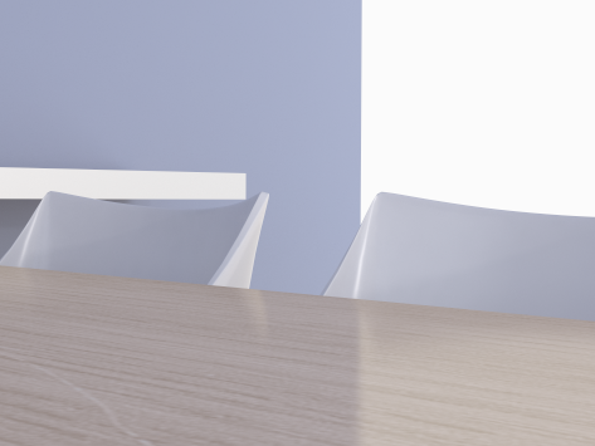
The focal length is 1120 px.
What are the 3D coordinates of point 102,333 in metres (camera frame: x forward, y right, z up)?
(0.57, -0.10, -0.06)

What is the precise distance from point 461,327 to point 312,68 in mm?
2875

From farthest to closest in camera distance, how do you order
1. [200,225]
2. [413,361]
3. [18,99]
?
[18,99] > [200,225] > [413,361]

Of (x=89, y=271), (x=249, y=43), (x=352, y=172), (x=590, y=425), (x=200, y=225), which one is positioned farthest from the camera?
(x=352, y=172)

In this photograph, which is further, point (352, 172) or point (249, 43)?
point (352, 172)

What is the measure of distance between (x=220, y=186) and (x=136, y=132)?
493mm

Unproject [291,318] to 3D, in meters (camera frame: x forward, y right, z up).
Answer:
(0.64, 0.00, -0.05)

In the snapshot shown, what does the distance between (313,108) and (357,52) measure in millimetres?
275

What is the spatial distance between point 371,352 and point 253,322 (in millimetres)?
133

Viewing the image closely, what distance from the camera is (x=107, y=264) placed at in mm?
1437

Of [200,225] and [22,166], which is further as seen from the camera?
[22,166]

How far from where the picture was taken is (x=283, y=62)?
10.9ft

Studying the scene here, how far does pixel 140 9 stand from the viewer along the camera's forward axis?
9.77 feet

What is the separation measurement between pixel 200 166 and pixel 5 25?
68 cm

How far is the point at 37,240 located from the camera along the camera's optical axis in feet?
4.85

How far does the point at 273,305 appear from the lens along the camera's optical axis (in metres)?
0.71

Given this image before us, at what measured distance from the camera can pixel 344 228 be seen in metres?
3.53

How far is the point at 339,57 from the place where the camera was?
11.5ft

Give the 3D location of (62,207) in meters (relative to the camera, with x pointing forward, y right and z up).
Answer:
(1.48, -0.31, 0.02)

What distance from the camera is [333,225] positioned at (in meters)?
3.50

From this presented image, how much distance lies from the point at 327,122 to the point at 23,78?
3.44ft

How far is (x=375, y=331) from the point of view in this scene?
58cm

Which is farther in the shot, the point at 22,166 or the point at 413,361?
the point at 22,166
